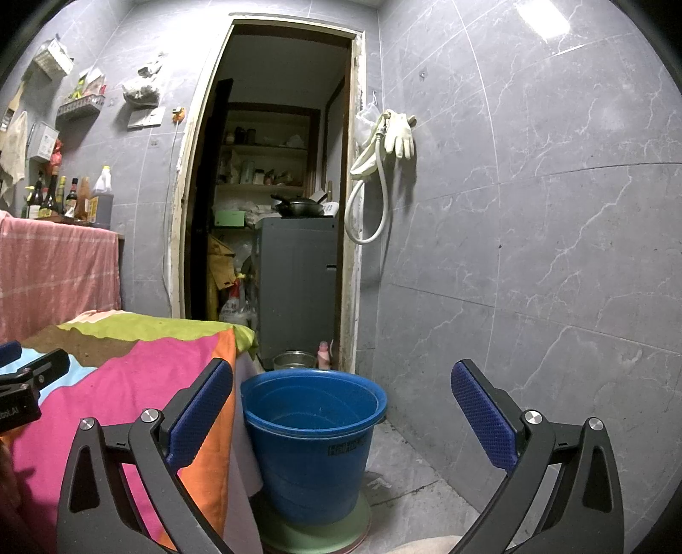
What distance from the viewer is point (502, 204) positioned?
1.654 feet

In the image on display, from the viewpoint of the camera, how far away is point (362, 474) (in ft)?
1.301

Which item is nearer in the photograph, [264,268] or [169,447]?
[169,447]

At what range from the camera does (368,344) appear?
113.2 cm

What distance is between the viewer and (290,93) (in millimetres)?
1860

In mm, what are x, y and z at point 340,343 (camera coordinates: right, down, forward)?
(11, 265, 1140)

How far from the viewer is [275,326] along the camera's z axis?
53.67 inches

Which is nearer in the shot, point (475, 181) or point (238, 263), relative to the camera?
point (475, 181)

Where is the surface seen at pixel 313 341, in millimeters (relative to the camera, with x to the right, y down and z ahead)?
(-138, 322, 1442)

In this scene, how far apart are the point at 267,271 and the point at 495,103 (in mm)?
1222

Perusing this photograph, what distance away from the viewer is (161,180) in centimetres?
78.6

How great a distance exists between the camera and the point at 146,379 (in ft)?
0.831

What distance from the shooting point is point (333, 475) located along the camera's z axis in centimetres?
34.0

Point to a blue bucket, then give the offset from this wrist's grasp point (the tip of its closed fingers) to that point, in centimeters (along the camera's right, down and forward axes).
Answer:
[313, 431], offset (-3.4, 16.0, 18.1)

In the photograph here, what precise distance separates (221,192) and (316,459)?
2176mm

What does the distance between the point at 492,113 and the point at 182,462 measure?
78.5cm

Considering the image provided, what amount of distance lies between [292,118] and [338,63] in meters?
0.805
